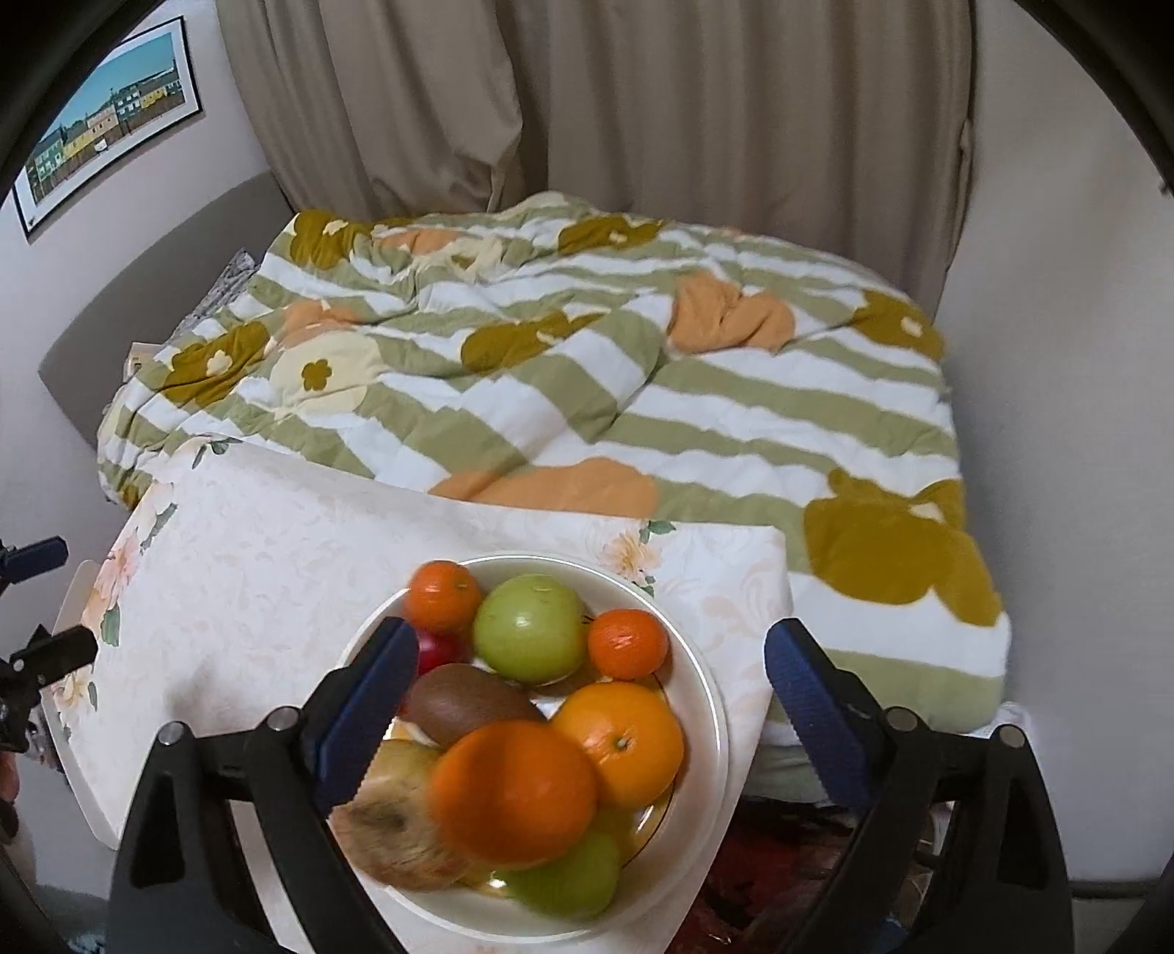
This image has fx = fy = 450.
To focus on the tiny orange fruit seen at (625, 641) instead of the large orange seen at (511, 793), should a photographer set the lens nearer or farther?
Farther.
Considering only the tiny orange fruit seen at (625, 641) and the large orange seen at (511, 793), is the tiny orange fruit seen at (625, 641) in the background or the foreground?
The background.
